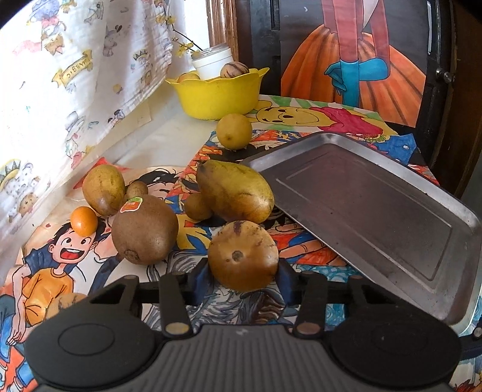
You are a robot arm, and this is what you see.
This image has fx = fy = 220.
Should the photographer's focus distance for the brown fruit at (241, 252) be set farther or nearer compared with that for the kiwi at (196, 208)?
nearer
Panning which way, left or right, would carry the metal tray at (392, 223) out of view before it ever reaches the centre?
left
After spinning the image a half circle, would the metal tray at (392, 223) lie right or left of centre?
left
Does reaching the brown fruit at (241, 252) with the camera take a longer move than reaching the kiwi?
no
